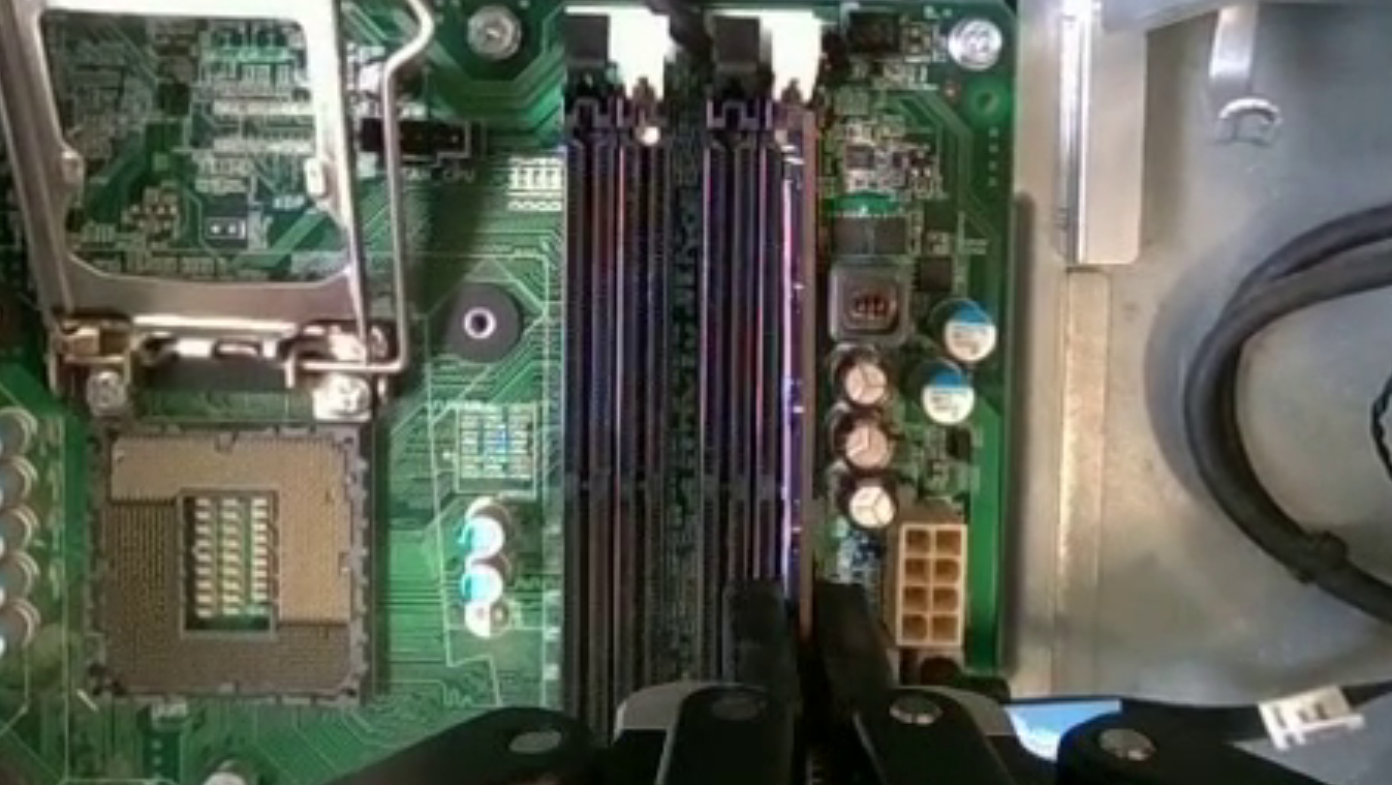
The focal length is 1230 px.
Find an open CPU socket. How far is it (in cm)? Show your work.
Location: (215, 553)
Edges: (97, 563), (364, 563)
Span in the image = 364 − 97 = 267 px
Physical span ≈ 4.0 cm
Depth = focal length × physical span ÷ span in the image = 1230 × 4.0 ÷ 267 = 18.4 cm
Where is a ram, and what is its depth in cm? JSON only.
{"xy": [798, 411], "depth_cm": 17.3}
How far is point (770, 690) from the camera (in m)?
0.125
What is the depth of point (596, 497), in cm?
17.5
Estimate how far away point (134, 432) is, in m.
0.182
